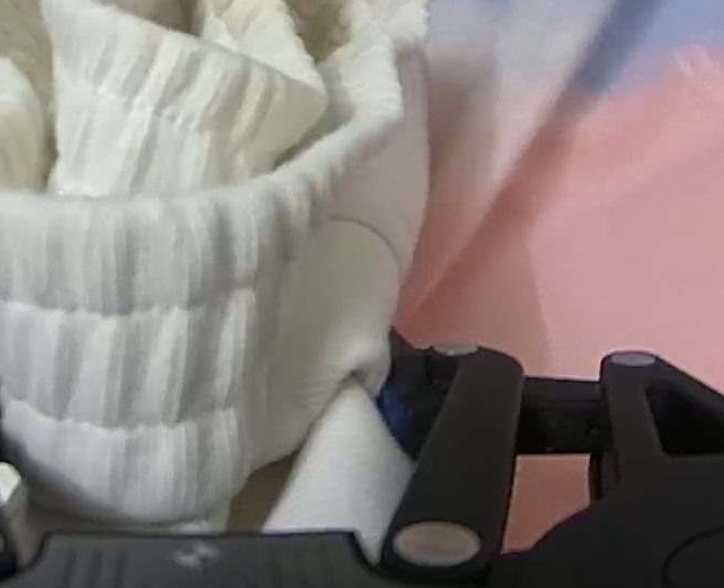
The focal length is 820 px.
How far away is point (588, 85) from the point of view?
0.295 m

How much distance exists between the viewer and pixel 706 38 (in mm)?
287

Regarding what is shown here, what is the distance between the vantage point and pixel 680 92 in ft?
0.920

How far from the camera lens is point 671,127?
0.276 m

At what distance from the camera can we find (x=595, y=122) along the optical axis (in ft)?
0.944

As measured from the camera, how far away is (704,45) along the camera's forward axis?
287mm
